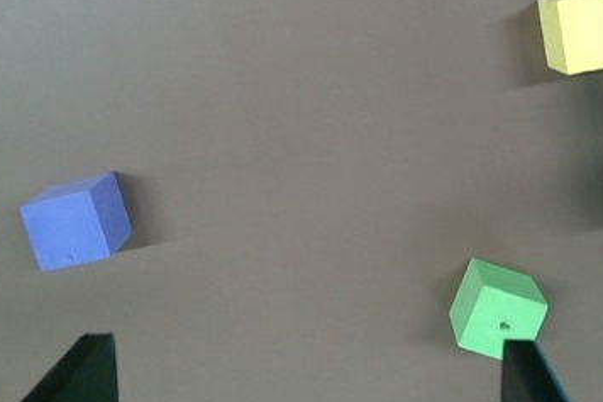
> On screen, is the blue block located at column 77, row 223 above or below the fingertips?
The blue block located at column 77, row 223 appears above the fingertips in the shot.
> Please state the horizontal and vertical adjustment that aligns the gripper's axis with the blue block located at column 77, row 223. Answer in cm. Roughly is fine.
You'd move 22 cm to the left and 7 cm down.
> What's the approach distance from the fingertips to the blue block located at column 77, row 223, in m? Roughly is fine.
The blue block located at column 77, row 223 is 0.37 m ahead.
